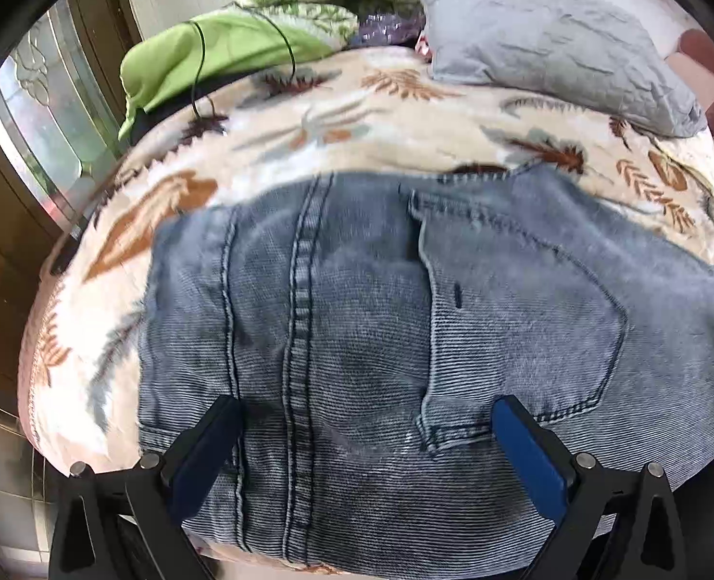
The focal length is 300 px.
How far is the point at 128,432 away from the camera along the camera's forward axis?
12.8cm

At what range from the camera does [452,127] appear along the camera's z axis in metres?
0.268

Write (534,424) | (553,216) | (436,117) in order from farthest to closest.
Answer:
(436,117) > (553,216) > (534,424)

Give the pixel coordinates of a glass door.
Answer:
[40, 127]

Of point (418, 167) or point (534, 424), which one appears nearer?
point (534, 424)

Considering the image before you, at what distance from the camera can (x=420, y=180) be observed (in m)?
0.147

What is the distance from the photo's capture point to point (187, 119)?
313 millimetres

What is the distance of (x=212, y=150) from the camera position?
292 millimetres

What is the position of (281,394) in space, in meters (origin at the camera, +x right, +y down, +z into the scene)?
(-0.029, 0.039, 0.104)

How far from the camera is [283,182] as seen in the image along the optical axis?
8.60 inches

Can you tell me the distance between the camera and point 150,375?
118 mm

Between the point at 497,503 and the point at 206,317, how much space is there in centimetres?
14.6

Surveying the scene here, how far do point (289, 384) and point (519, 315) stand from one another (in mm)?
96

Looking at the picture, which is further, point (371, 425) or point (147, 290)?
point (147, 290)

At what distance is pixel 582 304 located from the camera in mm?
119

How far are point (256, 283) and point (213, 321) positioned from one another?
26 mm

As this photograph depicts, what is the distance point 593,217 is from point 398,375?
0.638 feet

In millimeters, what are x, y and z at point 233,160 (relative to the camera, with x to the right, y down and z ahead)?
(-128, -136, 266)
